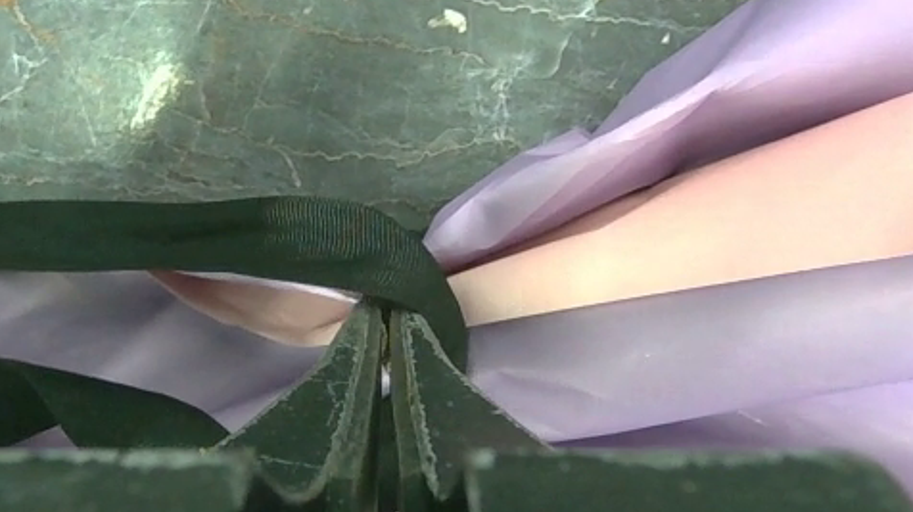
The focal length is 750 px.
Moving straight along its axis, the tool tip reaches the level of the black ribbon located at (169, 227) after 4.0 centimeters.
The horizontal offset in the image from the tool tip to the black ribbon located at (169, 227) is 5.5 centimeters to the left.
